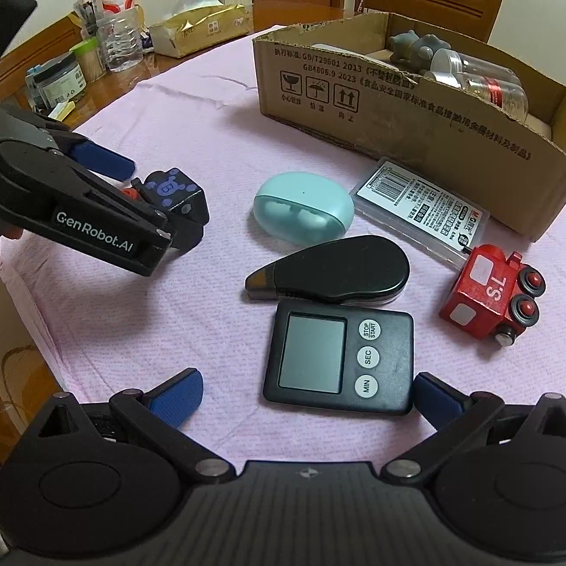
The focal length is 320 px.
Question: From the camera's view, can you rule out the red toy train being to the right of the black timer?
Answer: no

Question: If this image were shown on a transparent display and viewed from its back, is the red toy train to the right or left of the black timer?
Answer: left

